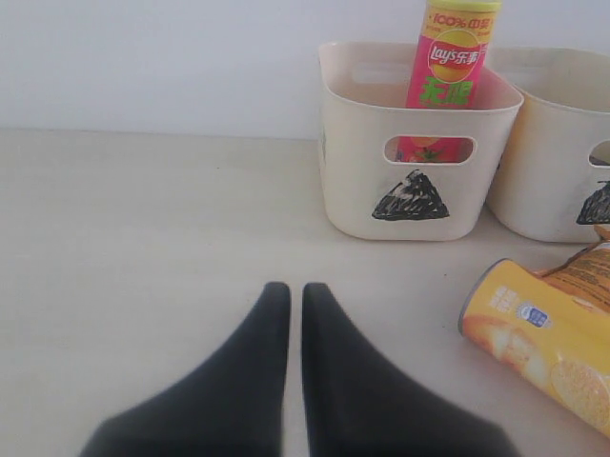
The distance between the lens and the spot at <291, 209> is 19.5 in.
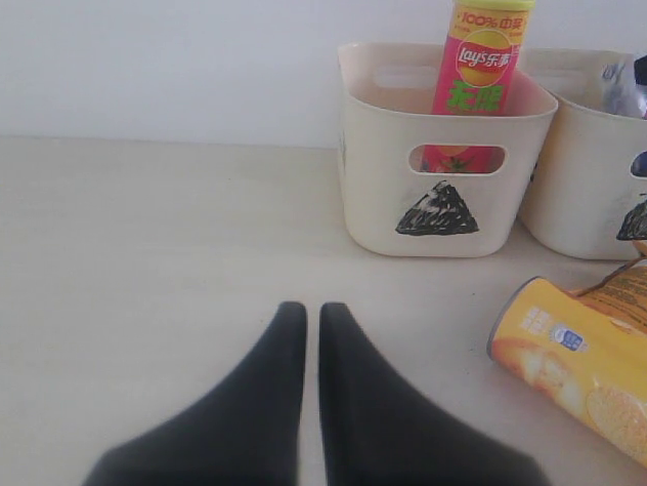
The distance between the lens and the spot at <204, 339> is 14.1 in.
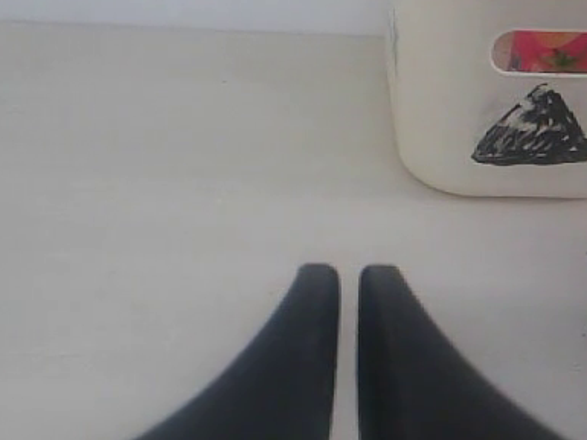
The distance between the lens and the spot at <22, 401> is 13.1 in.
